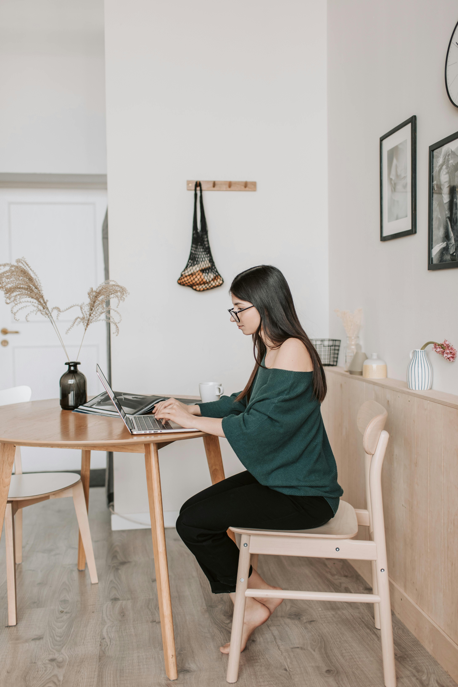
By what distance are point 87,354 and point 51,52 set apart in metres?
1.90

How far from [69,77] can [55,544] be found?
2731mm

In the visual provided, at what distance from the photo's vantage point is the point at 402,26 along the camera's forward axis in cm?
186

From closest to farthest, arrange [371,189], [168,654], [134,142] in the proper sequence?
[168,654] → [371,189] → [134,142]

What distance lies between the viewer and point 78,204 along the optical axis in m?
3.39

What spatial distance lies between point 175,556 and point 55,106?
2725mm

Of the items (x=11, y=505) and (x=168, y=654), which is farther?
(x=11, y=505)

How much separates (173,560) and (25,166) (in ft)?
8.12

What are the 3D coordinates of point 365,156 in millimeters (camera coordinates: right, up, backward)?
(597, 817, -2232)

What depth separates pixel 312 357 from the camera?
1.52m

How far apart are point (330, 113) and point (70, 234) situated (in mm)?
1793

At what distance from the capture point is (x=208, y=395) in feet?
6.10

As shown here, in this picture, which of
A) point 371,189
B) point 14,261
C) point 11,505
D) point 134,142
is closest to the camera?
point 11,505

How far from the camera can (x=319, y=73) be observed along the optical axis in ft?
8.84

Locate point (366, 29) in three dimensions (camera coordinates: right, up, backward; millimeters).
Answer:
(581, 1325, -2160)

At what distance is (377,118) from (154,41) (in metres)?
1.24

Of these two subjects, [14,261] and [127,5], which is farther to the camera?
[14,261]

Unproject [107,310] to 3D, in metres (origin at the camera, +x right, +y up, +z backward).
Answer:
(-0.59, 0.16, -2.46)

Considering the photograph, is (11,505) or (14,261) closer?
(11,505)

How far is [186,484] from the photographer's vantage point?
2.71 meters

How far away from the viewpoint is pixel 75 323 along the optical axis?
256cm

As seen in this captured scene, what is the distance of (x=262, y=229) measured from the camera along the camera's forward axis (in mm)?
2701

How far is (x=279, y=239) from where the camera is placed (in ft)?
8.91
